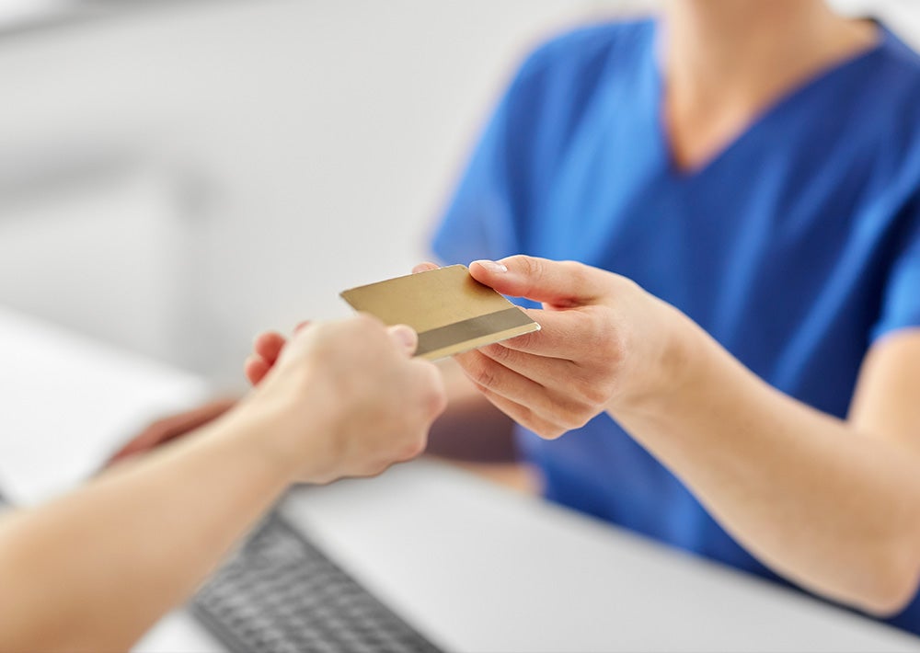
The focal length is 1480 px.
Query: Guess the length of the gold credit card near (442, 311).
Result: about 0.083 metres
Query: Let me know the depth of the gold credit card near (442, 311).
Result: about 0.622 metres
